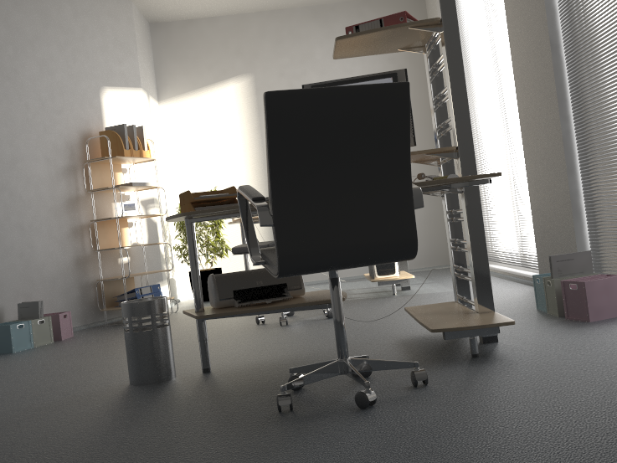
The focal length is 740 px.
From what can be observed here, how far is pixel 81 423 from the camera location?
2738mm

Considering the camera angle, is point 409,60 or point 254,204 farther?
point 409,60

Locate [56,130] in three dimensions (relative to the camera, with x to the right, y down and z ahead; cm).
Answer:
(-207, -84, 612)

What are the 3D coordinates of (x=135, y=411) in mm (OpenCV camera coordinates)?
(-648, 672, 2821)

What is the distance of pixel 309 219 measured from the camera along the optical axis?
7.94ft

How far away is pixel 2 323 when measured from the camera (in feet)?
17.5

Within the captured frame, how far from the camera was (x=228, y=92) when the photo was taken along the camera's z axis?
796 centimetres

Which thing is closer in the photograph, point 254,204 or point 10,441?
point 254,204

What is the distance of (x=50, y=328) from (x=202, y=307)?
2438 mm

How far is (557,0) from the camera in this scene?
4362 millimetres

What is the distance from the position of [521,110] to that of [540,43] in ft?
2.09

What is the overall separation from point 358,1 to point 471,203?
5233 mm

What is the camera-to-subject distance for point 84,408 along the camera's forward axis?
118 inches

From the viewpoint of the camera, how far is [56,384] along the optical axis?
3.63m

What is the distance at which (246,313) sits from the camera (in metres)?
3.39

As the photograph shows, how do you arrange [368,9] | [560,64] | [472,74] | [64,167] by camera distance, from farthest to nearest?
[368,9], [472,74], [64,167], [560,64]

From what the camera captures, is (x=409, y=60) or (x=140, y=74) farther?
(x=409, y=60)

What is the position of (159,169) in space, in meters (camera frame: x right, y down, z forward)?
(-1.52, -0.64, 7.61)

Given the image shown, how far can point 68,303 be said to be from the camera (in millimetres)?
6062

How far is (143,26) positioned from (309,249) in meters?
5.89

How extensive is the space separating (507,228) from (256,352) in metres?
2.99

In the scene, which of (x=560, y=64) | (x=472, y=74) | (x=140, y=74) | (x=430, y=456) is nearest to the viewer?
(x=430, y=456)

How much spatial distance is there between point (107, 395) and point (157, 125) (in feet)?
16.4
